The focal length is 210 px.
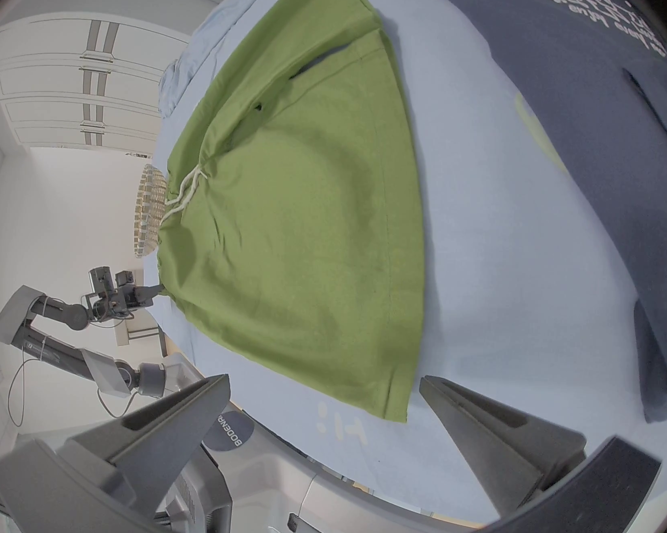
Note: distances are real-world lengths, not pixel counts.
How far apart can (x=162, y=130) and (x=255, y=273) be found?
1.264 m

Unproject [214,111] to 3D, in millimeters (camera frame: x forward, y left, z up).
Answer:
(253, 181, 247)

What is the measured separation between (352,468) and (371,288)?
147mm

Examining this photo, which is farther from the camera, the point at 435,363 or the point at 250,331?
the point at 250,331

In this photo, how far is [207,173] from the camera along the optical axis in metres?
0.236

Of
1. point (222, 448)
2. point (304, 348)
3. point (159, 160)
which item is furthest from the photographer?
point (159, 160)

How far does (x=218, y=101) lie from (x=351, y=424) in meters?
0.430

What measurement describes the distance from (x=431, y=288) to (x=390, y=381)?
0.195 feet

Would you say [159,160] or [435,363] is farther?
[159,160]

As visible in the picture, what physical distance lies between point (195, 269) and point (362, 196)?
9.93 inches

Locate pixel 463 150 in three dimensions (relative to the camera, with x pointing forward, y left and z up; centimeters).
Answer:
(9.1, -6.7, 6.0)

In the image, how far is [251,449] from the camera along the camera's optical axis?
0.193 metres

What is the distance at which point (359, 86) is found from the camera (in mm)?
126

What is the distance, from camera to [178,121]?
509 mm

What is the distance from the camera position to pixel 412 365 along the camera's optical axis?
10.5 centimetres

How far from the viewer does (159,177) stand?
432 millimetres

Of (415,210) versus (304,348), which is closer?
(415,210)

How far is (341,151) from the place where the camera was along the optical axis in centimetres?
13.5

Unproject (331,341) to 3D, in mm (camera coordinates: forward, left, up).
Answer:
(137, 1, -51)

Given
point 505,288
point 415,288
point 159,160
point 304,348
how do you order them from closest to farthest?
point 505,288, point 415,288, point 304,348, point 159,160

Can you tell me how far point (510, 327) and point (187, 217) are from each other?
1.425 feet

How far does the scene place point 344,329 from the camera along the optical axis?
132 mm

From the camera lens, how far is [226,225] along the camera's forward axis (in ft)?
0.757
